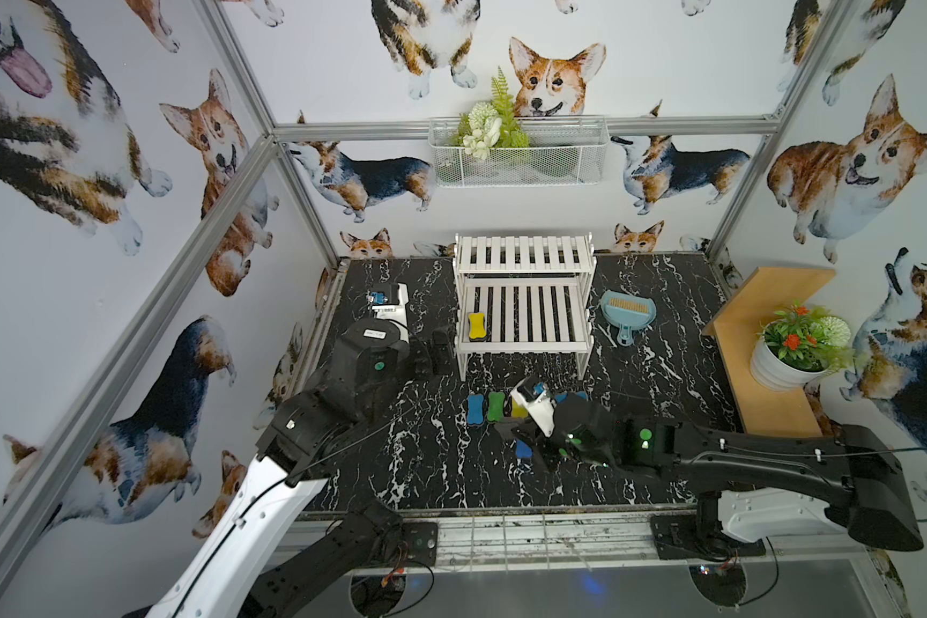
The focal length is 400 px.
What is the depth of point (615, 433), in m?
0.56
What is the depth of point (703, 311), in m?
1.11
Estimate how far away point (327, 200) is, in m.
1.11
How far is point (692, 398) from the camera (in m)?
0.95
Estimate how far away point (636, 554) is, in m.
0.74
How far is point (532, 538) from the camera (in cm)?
76.9
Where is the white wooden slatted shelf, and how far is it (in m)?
(517, 294), 0.982 m
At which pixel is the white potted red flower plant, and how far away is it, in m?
(792, 351), 0.777 m
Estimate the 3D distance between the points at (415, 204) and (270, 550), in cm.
88.1
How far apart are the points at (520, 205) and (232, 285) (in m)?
0.71
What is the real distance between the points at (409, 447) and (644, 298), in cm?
73.0
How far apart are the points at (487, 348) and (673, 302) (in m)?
0.58
